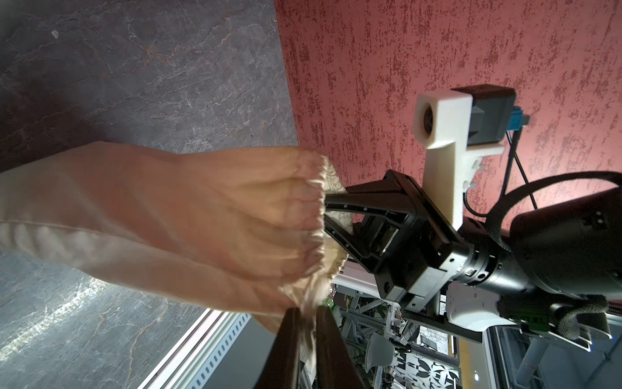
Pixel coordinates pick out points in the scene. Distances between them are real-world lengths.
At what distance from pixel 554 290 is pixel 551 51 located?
1.684 ft

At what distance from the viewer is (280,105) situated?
599 millimetres

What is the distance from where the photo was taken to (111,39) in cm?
27.8

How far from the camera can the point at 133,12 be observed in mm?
295

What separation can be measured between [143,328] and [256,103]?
1.477ft

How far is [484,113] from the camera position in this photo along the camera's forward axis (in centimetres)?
12.6

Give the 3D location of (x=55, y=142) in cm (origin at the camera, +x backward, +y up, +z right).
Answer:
(-24.2, 5.3, -28.1)

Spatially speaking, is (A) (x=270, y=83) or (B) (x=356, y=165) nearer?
(A) (x=270, y=83)

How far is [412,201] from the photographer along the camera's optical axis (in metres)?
0.17

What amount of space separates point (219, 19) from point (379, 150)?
49.3 cm

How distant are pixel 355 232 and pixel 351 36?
553 mm

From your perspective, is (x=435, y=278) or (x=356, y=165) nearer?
(x=435, y=278)

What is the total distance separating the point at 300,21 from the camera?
1.953 feet

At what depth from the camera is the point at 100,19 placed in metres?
0.27

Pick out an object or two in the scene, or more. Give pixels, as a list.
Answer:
- cloth (169, 208)

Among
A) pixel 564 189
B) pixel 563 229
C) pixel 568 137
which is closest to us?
pixel 563 229

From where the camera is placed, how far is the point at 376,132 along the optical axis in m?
0.64

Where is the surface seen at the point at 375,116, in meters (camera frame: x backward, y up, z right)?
(-0.622, 0.204, 0.190)
